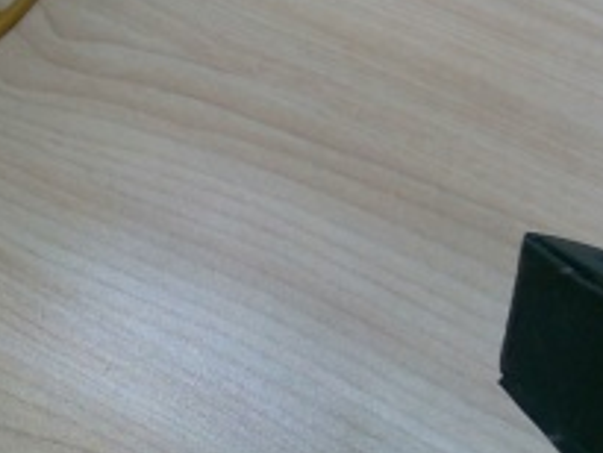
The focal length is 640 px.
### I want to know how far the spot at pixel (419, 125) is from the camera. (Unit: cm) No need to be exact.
20 cm

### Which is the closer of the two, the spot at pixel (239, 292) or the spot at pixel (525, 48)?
the spot at pixel (239, 292)

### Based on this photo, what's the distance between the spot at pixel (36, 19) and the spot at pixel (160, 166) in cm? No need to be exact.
8 cm

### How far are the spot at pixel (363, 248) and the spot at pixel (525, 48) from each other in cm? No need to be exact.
9 cm

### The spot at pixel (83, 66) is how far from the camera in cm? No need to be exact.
20 cm

